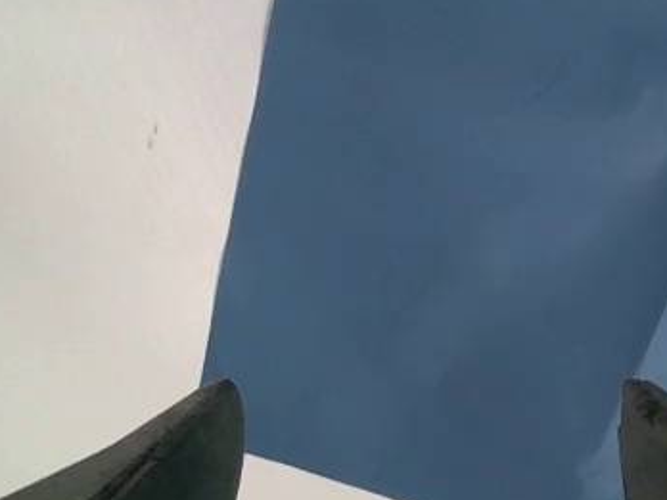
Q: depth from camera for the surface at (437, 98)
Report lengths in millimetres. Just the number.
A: 256
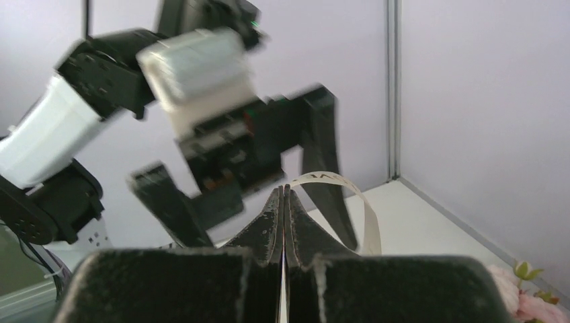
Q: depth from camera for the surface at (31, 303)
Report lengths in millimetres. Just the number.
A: 743
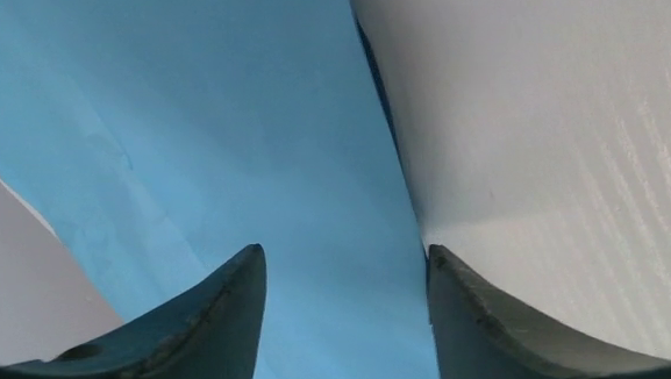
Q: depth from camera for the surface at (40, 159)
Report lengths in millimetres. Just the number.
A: 268
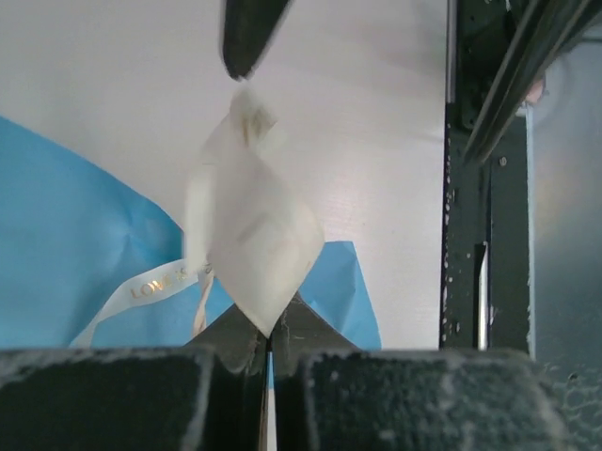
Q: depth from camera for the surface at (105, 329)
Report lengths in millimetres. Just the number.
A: 301
